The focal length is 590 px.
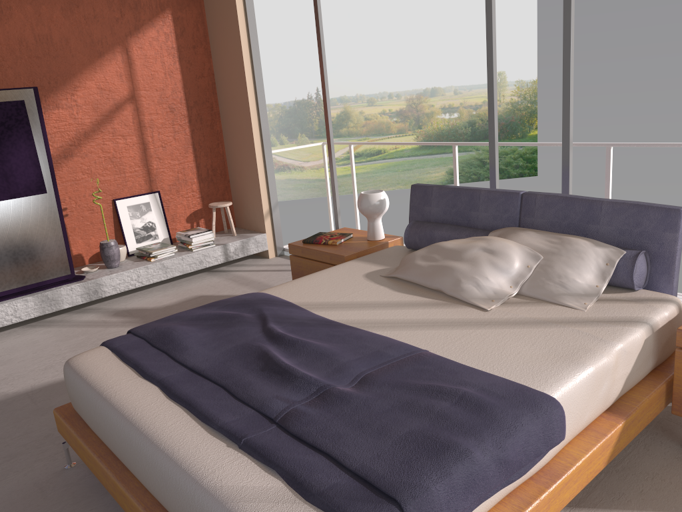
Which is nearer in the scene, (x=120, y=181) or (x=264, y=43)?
(x=120, y=181)

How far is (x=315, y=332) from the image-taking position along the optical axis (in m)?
2.59

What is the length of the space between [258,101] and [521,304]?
3.81 metres

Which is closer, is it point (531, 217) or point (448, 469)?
point (448, 469)

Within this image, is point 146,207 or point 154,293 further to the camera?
point 146,207

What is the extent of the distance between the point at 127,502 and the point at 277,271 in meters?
3.61

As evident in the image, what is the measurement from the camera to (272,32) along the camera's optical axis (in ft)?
70.2

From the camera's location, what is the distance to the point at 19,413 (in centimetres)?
338

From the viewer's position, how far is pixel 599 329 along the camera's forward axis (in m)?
2.42

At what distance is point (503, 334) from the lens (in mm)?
2458

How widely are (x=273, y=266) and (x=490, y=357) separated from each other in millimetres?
3789

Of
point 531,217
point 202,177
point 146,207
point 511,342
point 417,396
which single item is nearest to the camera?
point 417,396

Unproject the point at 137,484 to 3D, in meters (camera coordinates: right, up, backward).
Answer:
(-0.74, -0.82, -2.14)

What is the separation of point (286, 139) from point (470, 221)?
64.0 feet

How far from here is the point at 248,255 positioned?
19.5 ft

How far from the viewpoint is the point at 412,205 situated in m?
3.95

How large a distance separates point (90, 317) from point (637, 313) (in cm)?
409

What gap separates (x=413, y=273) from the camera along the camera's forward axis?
10.3ft

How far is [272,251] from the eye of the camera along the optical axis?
613 centimetres

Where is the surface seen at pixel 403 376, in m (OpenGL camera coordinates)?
(0.23, -0.43, -2.13)

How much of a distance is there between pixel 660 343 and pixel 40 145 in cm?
452

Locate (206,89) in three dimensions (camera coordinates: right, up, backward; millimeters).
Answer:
(-1372, 1697, -6007)

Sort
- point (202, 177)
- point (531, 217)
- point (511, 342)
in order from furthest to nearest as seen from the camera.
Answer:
point (202, 177)
point (531, 217)
point (511, 342)
